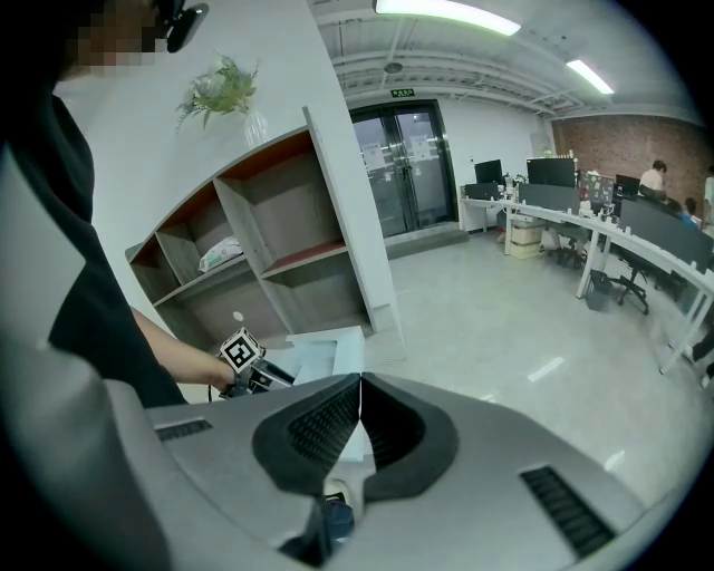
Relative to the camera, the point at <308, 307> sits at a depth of 61cm.
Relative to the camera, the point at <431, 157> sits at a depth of 244cm.
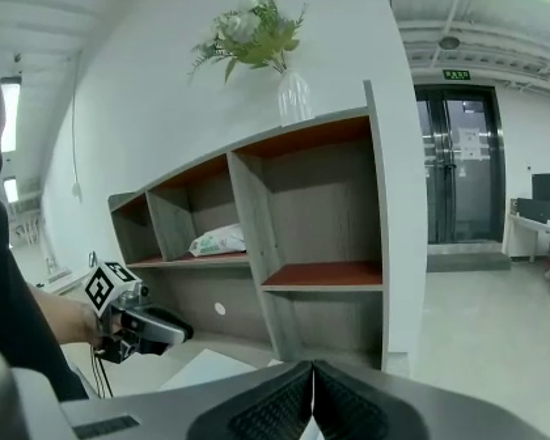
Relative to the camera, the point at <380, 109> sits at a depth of 36cm.
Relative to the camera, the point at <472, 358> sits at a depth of 74cm.
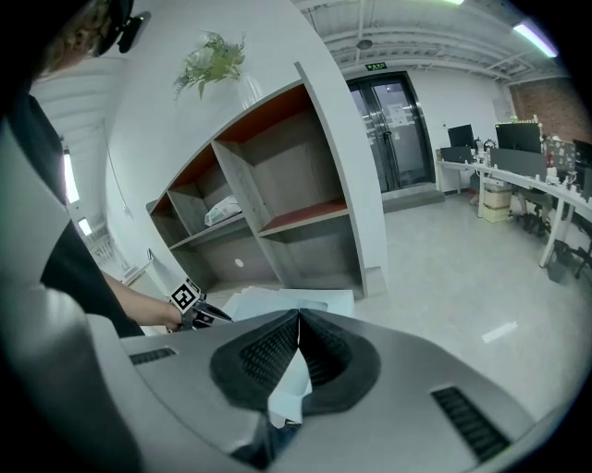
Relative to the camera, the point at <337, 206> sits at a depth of 32cm.
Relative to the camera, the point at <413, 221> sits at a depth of 189cm.
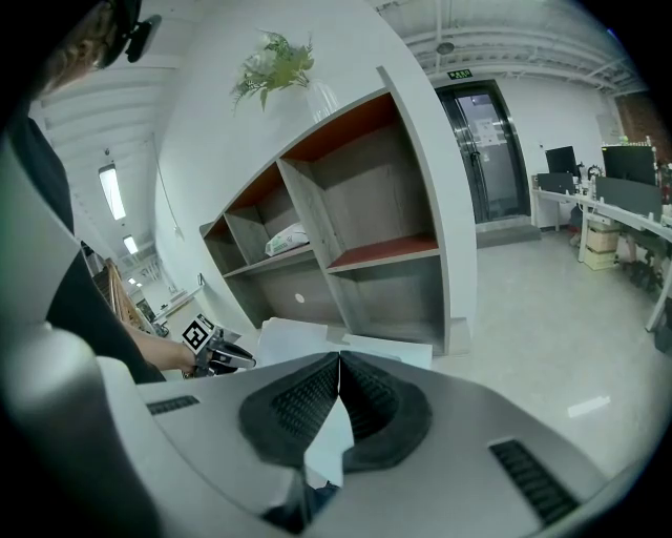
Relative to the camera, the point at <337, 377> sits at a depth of 10cm.
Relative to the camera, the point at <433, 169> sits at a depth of 28cm.
